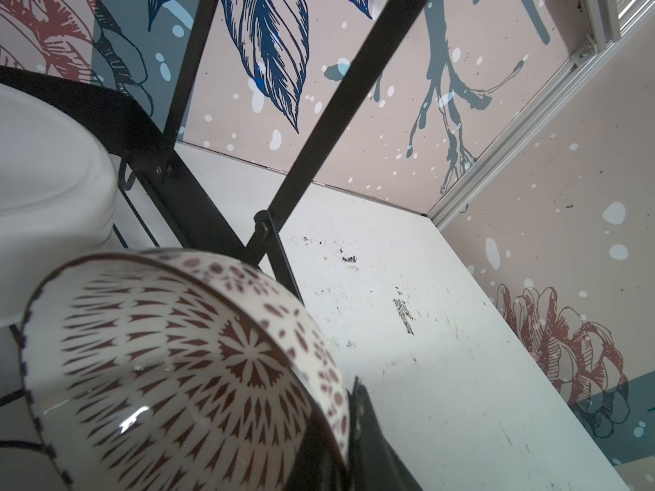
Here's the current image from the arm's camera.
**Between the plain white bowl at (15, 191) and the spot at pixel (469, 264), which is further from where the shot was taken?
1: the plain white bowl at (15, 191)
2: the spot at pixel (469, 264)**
2

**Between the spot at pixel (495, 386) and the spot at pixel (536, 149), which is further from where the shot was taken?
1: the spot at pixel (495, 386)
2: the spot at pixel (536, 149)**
2

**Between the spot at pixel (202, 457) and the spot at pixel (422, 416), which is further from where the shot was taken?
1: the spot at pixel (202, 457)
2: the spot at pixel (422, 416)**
2

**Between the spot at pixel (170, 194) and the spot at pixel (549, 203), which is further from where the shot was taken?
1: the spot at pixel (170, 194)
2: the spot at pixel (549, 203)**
2

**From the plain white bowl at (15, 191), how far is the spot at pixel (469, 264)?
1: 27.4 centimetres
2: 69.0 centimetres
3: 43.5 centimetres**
2

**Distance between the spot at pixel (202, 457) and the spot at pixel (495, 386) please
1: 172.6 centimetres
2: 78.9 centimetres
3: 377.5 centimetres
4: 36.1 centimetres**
4

